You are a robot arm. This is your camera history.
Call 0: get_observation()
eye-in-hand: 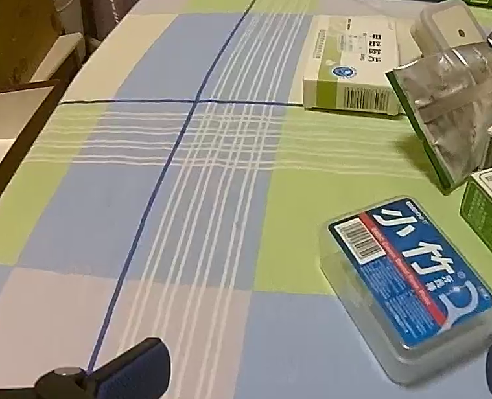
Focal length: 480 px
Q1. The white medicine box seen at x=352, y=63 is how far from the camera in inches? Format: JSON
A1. {"value_in": 13.0}

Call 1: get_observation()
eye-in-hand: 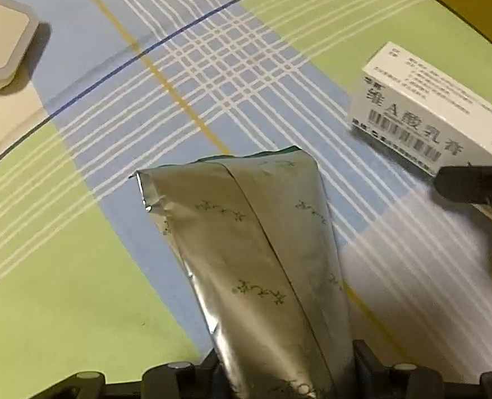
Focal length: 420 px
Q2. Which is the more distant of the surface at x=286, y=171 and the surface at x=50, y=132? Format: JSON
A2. {"value": "surface at x=50, y=132"}

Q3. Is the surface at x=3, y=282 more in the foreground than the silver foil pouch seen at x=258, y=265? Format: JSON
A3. {"value": false}

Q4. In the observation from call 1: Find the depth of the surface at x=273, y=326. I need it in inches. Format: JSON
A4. {"value_in": 4.0}

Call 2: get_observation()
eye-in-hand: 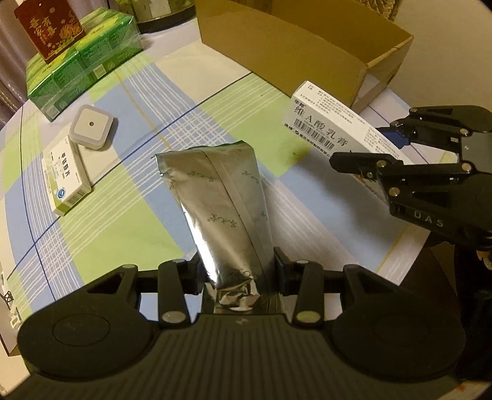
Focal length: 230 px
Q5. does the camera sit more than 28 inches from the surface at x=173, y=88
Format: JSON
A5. {"value": false}

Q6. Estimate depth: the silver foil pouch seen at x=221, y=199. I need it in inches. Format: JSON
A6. {"value_in": 4.4}

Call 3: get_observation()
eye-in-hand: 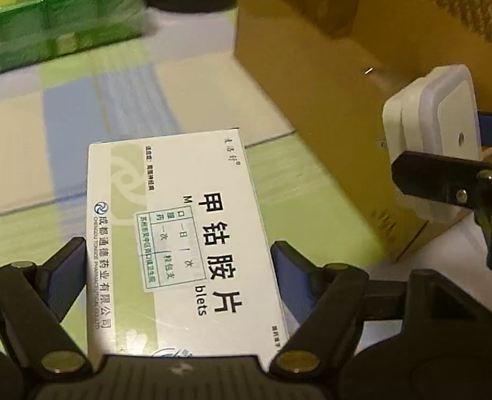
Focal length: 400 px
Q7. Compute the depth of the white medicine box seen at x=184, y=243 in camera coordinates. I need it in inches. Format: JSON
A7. {"value_in": 5.7}

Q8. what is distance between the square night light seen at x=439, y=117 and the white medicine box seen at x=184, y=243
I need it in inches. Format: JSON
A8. {"value_in": 4.5}

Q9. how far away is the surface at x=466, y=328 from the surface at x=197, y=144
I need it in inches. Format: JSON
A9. {"value_in": 5.0}

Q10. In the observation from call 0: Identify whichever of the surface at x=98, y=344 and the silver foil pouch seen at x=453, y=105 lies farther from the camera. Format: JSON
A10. {"value": "silver foil pouch seen at x=453, y=105"}

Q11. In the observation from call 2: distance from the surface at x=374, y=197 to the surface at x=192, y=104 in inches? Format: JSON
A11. {"value_in": 11.6}

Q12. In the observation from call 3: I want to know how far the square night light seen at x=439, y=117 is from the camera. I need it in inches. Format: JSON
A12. {"value_in": 5.9}

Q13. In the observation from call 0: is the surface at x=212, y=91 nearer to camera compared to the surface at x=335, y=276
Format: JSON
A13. {"value": false}

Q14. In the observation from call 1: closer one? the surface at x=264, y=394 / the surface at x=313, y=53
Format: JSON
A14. {"value": "surface at x=264, y=394"}

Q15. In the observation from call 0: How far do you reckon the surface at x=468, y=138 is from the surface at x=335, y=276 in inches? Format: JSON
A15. {"value_in": 4.9}

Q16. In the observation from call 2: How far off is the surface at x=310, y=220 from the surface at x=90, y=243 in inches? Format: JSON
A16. {"value_in": 11.3}

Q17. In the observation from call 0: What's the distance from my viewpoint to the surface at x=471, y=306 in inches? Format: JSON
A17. {"value_in": 6.9}

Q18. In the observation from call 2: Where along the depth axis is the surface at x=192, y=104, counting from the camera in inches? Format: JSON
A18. {"value_in": 12.9}

